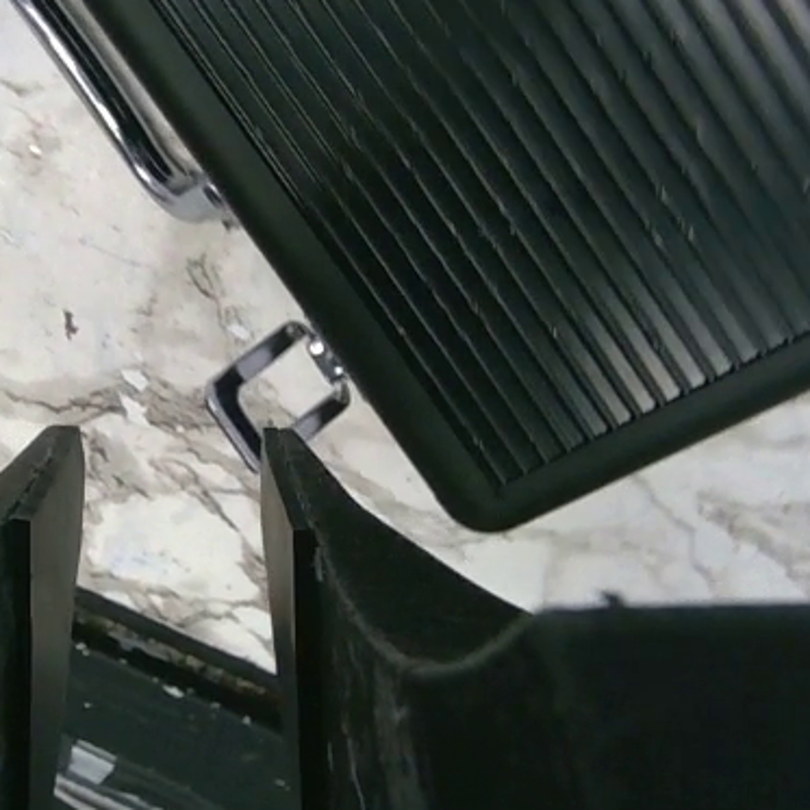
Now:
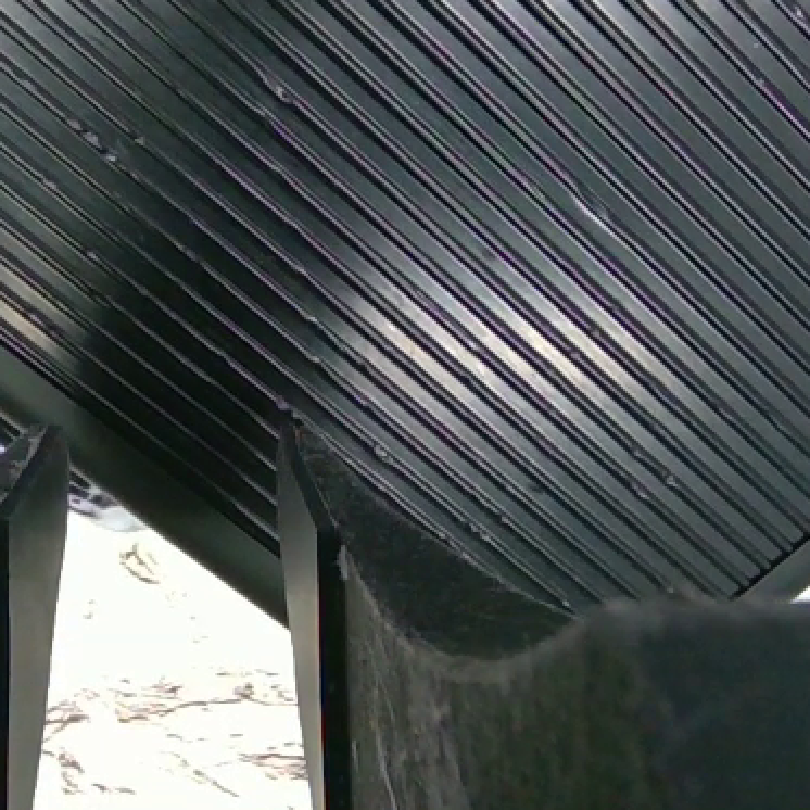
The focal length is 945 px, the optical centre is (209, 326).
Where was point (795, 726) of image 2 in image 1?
on the gripper
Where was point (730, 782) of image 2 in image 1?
on the gripper
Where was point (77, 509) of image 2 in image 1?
[161, 203]
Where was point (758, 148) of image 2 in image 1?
out of view
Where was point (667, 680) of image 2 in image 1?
on the gripper
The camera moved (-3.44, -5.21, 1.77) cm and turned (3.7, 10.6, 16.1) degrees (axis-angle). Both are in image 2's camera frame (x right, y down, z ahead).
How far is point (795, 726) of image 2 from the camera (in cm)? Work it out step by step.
In image 1: it moves with the camera, so can't triangulate
Depth by eye ≈ 3.2 cm
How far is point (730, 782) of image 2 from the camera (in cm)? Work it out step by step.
In image 1: it moves with the camera, so can't triangulate
Depth by eye ≈ 3.1 cm
